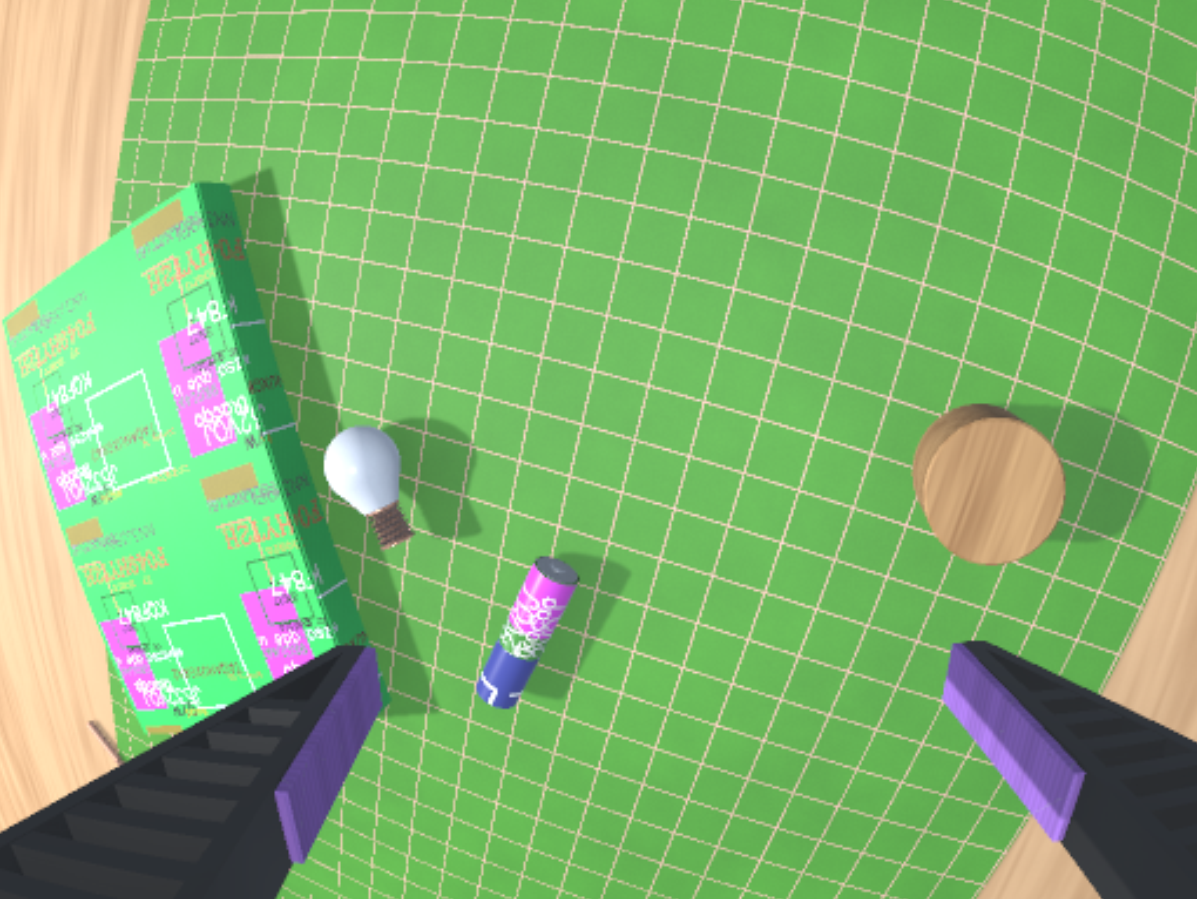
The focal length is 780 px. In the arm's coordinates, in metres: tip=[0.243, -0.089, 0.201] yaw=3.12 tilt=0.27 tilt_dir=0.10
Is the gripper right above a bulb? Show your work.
Bulb: pixel (369, 480)
Spot straight below the gripper: (747, 473)
Offset right in the picture ≈ -0.106 m
Offset up in the picture ≈ -0.003 m
Picture right, in the arm's axes = (cos(yaw), sin(yaw)) = (cos(3.12), sin(3.12)) = (-1.000, 0.022)
Picture up, in the arm's axes = (-sin(yaw), cos(yaw)) = (-0.022, -1.000)
Move = offset right × picture right + offset up × picture up = -0.106 × (-1.000, 0.022) + (-0.003) × (-0.022, -1.000) = (0.106, 0.001) m
Goal = tip + move = (0.243, -0.089) + (0.106, 0.001) = (0.349, -0.088) m
Length of the move = √(0.106² + 0.001²) = 0.106 m
Lined up (within 0.02 m)? 0.106 ≥ 0.02, so no
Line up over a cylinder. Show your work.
Cylinder: pixel (989, 484)
Spot straight below the gripper: (747, 473)
Offset right in the picture ≈ 0.061 m
Offset up in the picture ≈ 0.007 m
Picture right, in the arm's axes = (cos(yaw), sin(yaw)) = (cos(3.12), sin(3.12)) = (-1.000, 0.022)
Picture up, in the arm's axes = (-sin(yaw), cos(yaw)) = (-0.022, -1.000)
Move = offset right × picture right + offset up × picture up = 0.061 × (-1.000, 0.022) + 0.007 × (-0.022, -1.000) = (-0.061, -0.006) m
Goal = tip + move = (0.243, -0.089) + (-0.061, -0.006) = (0.182, -0.095) m
Length of the move = √((-0.061)² + (-0.006)²) = 0.061 m
Lined up to begin with (within 0.02 m)? 0.061 ≥ 0.02, so no
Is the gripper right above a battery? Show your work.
Battery: pixel (526, 632)
Spot straight below the gripper: (747, 473)
Offset right in the picture ≈ -0.061 m
Offset up in the picture ≈ -0.048 m
Picture right, in the arm's axes = (cos(yaw), sin(yaw)) = (cos(3.12), sin(3.12)) = (-1.000, 0.022)
Picture up, in the arm's axes = (-sin(yaw), cos(yaw)) = (-0.022, -1.000)
Move = offset right × picture right + offset up × picture up = -0.061 × (-1.000, 0.022) + (-0.048) × (-0.022, -1.000) = (0.062, 0.047) m
Goal = tip + move = (0.243, -0.089) + (0.062, 0.047) = (0.305, -0.042) m
Length of the move = √(0.062² + 0.047²) = 0.078 m
Lined up (within 0.02 m)? 0.078 ≥ 0.02, so no
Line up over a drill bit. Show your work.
Drill bit: pixel (104, 742)
Spot straight below the gripper: (747, 473)
Offset right in the picture ≈ -0.301 m
Offset up in the picture ≈ -0.154 m
Picture right, in the arm's axes = (cos(yaw), sin(yaw)) = (cos(3.12), sin(3.12)) = (-1.000, 0.022)
Picture up, in the arm's axes = (-sin(yaw), cos(yaw)) = (-0.022, -1.000)
Move = offset right × picture right + offset up × picture up = -0.301 × (-1.000, 0.022) + (-0.154) × (-0.022, -1.000) = (0.304, 0.147) m
Goal = tip + move = (0.243, -0.089) + (0.304, 0.147) = (0.547, 0.058) m
Length of the move = √(0.304² + 0.147²) = 0.338 m
Lined up to begin with (within 0.02 m)? 0.338 ≥ 0.02, so no
